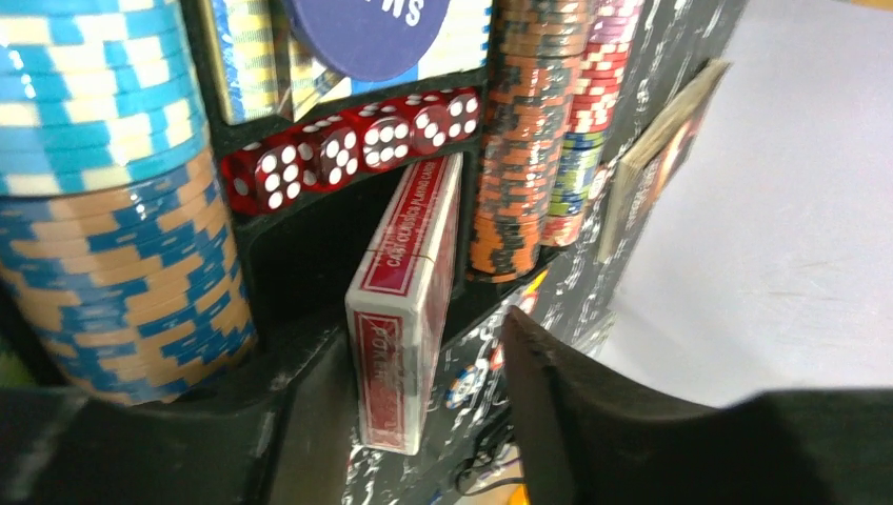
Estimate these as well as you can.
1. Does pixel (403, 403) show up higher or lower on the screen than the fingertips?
In the photo, pixel (403, 403) appears lower than the fingertips.
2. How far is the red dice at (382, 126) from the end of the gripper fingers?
Around 0.060 m, I'd say.
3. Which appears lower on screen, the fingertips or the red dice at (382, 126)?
In the picture, the fingertips appear lower than the red dice at (382, 126).
